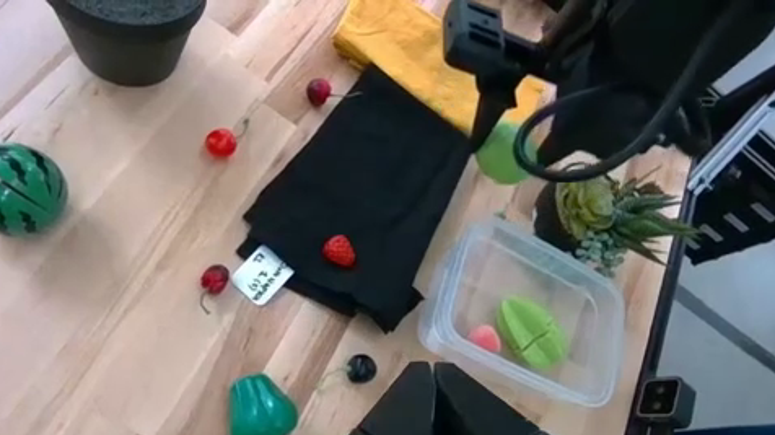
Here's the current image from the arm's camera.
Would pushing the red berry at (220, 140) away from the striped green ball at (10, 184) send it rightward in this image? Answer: yes
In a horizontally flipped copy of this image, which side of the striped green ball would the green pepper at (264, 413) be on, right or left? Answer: left
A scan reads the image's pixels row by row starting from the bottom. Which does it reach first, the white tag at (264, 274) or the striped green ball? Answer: the white tag
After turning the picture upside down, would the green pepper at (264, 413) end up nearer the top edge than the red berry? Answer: yes
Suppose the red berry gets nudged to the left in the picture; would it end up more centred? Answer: no
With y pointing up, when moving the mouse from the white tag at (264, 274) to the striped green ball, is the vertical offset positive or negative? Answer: positive
